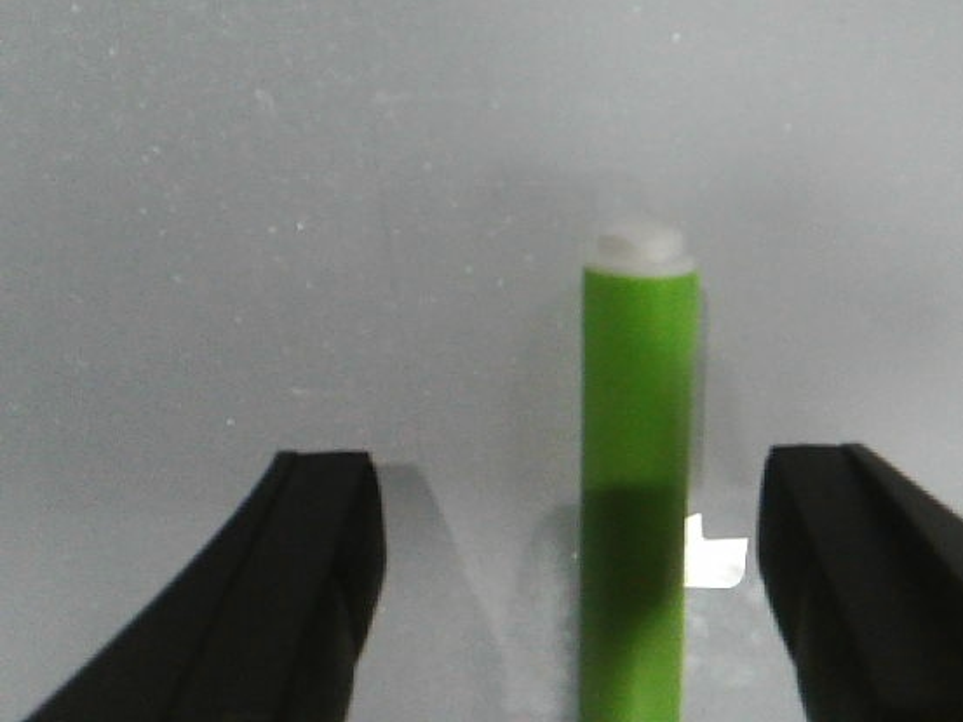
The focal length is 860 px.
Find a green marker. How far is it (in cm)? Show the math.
Location: (639, 274)
Edge pixels: (581, 471), (686, 473)
Apparent size = √((686 − 581)² + (473 − 471)²) = 105 px
Actual size ≈ 1.5 cm
Distance = focal length × actual size ÷ apparent size = 860 × 1.5 ÷ 105 = 12.3 cm
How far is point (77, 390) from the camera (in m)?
0.122
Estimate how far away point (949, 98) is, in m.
0.123
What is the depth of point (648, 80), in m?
0.120
